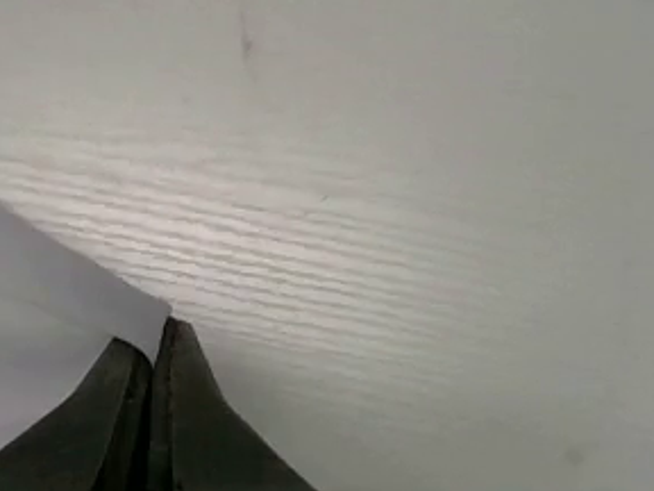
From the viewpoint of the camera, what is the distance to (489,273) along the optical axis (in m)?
0.284

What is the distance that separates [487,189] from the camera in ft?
0.938

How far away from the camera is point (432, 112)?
11.25 inches

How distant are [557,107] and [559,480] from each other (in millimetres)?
115

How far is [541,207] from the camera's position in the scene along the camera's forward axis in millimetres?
288

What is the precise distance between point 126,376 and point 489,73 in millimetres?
204

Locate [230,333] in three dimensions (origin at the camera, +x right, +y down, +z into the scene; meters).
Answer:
(-0.030, 0.027, 0.271)

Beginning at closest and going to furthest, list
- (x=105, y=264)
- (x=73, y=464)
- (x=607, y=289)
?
(x=73, y=464), (x=105, y=264), (x=607, y=289)

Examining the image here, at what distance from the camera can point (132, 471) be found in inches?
3.46

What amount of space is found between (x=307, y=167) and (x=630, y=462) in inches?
5.24

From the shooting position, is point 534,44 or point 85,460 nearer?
point 85,460

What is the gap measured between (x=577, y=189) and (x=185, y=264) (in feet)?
0.408

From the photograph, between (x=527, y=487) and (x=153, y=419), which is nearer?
(x=153, y=419)

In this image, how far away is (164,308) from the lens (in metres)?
0.268

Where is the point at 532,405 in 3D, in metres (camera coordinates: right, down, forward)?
(0.062, 0.049, 0.282)

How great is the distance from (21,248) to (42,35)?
0.068 meters

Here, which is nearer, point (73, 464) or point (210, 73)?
point (73, 464)

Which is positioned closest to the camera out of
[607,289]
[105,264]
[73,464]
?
[73,464]

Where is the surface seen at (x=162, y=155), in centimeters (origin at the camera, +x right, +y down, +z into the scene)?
(-5.1, -2.8, 27.2)

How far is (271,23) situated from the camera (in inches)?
11.07

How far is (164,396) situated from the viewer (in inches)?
4.20

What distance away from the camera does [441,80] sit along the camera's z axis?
0.942ft

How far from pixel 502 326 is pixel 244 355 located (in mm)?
80
